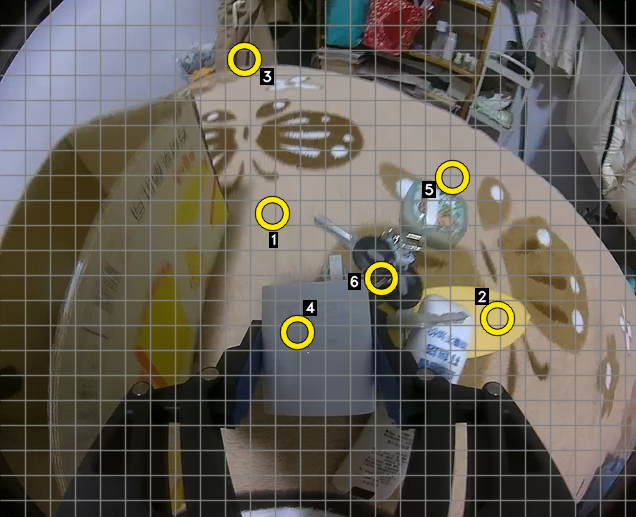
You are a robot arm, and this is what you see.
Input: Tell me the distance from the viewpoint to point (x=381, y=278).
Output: 0.165 m.
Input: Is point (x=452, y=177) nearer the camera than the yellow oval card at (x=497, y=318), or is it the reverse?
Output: The yellow oval card at (x=497, y=318).
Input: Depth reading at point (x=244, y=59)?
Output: 0.793 m.
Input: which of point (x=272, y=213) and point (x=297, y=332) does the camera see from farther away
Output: Point (x=272, y=213).
